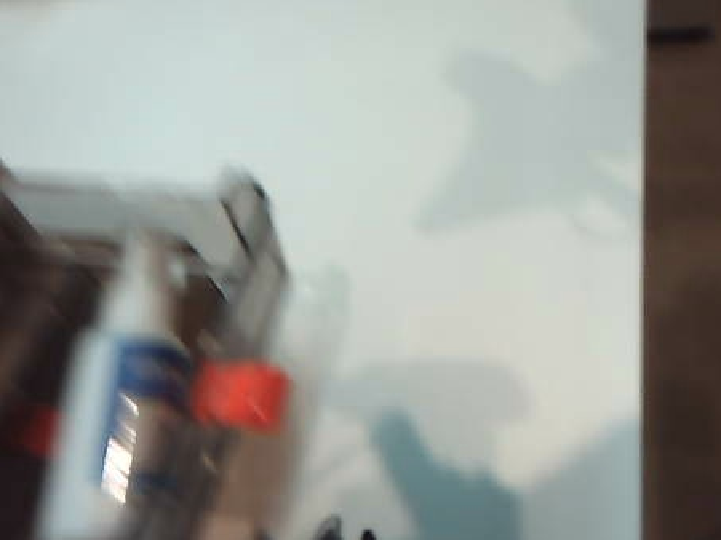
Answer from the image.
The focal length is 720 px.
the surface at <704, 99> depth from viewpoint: 58.6 in.
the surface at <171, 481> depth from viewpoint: 7.8 in.
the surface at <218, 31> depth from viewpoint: 23.8 in.
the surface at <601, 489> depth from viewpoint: 13.1 in.
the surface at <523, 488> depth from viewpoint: 13.3 in.
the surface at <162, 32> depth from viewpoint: 24.1 in.
